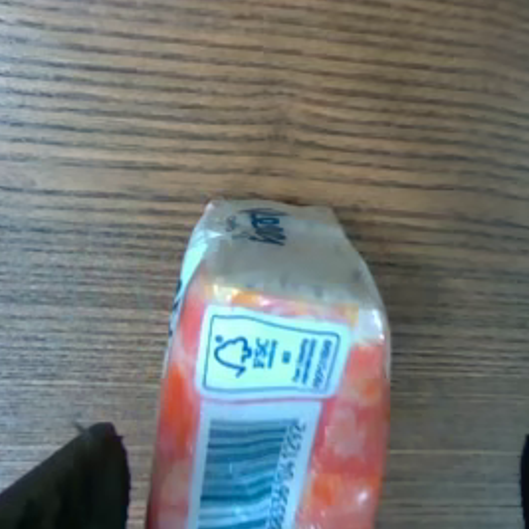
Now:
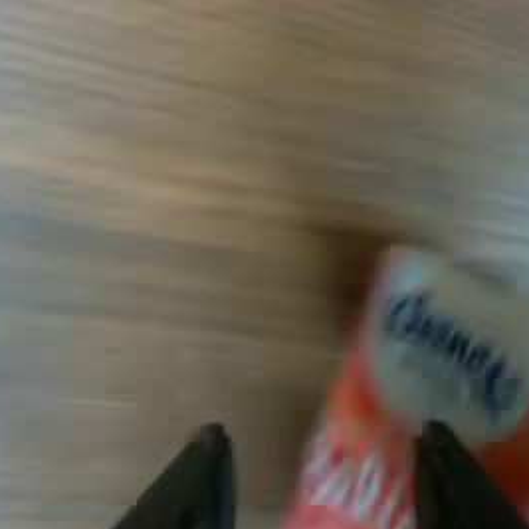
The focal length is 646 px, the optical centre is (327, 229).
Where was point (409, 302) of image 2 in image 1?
moved
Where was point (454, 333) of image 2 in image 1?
moved
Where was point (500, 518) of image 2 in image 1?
on the gripper
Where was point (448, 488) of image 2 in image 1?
on the gripper
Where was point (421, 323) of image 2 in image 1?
moved
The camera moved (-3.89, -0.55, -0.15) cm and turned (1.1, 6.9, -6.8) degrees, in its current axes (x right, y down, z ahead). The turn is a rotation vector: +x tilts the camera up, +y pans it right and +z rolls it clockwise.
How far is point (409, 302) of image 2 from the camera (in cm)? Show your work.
Same point in image 1: it moved, so can't triangulate
Estimated depth ~ 12.0 cm
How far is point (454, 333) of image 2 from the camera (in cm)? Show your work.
Same point in image 1: it moved, so can't triangulate
Estimated depth ~ 11.4 cm
